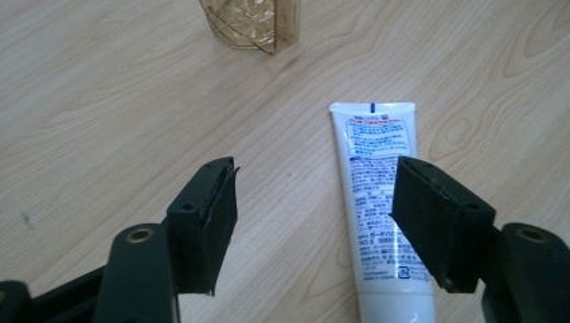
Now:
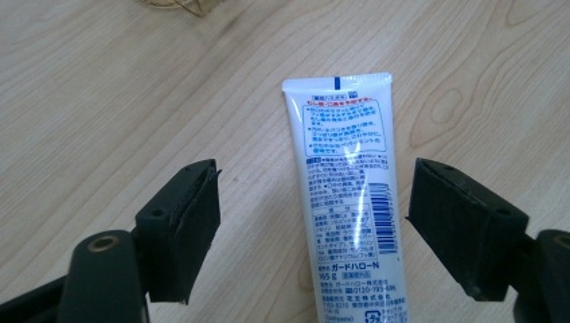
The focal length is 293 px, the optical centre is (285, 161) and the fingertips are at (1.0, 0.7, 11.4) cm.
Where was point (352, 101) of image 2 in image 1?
[384, 121]
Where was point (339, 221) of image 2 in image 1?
[376, 201]
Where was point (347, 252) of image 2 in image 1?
[382, 223]
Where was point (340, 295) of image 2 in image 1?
[377, 255]
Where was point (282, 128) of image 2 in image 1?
[328, 139]
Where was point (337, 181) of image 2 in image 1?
[374, 173]
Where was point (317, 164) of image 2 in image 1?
[358, 161]
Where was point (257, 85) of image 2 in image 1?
[310, 106]
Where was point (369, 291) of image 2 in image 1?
[400, 252]
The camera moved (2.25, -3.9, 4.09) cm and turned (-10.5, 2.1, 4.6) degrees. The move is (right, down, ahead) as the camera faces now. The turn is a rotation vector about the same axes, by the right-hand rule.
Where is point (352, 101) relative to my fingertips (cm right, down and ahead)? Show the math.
Same point in image 1: (384, 121)
Lens distortion: small
Corrected for the turn = (384, 121) rotated by (10.5, -2.1, -4.6) degrees = (371, 57)
Shift in y = 57 - 101 = -44 px
Pixels from centre = 57 - 161 = -104 px
Depth = (focal length * move down - pixels from centre * move ahead) / shift = (293 * (-3.9) - (-104) * 4.09) / (-44) = (-1142.7 - (-425.36)) / (-44) = -717.34 / (-44) = 16.3 cm
Right of the camera = (x - centre x) * depth / focal length = (352 - 285) * 16.3 / 293 = 3.7 cm
Down from the camera = (y - centre y) * depth / focal length = (101 - 161) * 16.3 / 293 = -3.3 cm
From the fingertips = (right, down, depth) - fingertips = (3.7, -3.3, 16.3) - (1.0, 0.7, 11.4) = (2.7, -4.0, 4.9) cm
Between the fingers? no
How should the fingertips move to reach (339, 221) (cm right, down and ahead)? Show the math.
Same point in image 1: (376, 201)
Lens distortion: small
Corrected for the turn = (376, 201) rotated by (10.5, -2.1, -4.6) degrees = (365, 140)
Shift in y = 140 - 221 = -81 px
Pixels from centre = 140 - 161 = -21 px
Depth = (focal length * move down - pixels from centre * move ahead) / shift = (293 * (-3.9) - (-21) * 4.09) / (-81) = (-1142.7 - (-85.89)) / (-81) = -1056.81 / (-81) = 13.0 cm
Right of the camera = (x - centre x) * depth / focal length = (339 - 285) * 13.0 / 293 = 2.4 cm
Down from the camera = (y - centre y) * depth / focal length = (221 - 161) * 13.0 / 293 = 2.7 cm
From the fingertips = (right, down, depth) - fingertips = (2.4, 2.7, 13.0) - (1.0, 0.7, 11.4) = (1.4, 2.0, 1.6) cm
Between the fingers? no
